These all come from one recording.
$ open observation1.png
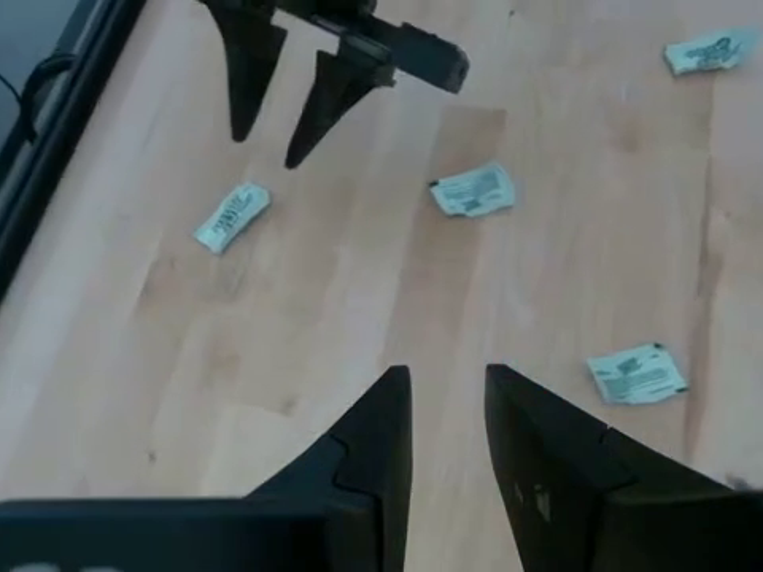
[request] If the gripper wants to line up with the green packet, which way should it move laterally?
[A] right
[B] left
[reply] [A] right
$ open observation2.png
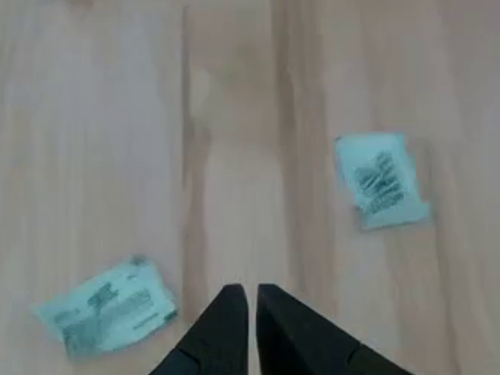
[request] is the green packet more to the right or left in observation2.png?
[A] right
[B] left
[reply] [A] right
